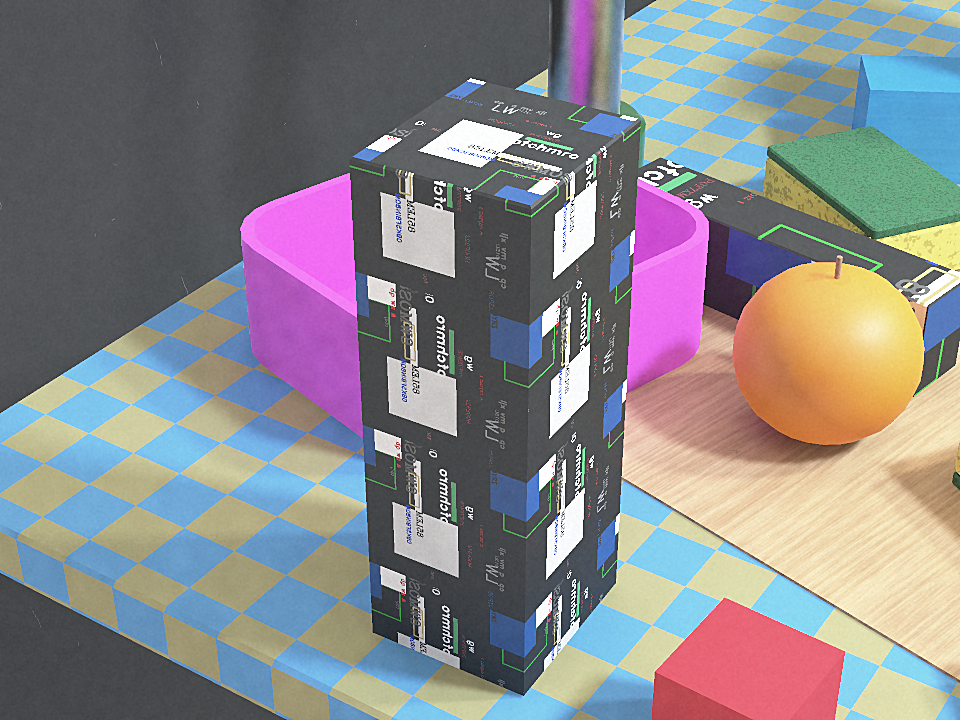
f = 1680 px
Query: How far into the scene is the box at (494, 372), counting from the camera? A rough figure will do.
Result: 539 millimeters
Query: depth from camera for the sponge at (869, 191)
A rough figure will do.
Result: 861 millimeters
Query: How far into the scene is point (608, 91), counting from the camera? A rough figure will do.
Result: 920 millimeters
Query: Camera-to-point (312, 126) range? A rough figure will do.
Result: 1130 millimeters
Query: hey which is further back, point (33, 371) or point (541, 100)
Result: point (33, 371)
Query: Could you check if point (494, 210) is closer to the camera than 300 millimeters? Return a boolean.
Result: false
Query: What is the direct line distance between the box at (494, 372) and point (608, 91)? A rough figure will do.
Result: 415 millimeters
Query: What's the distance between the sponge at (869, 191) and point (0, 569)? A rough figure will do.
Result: 465 millimeters
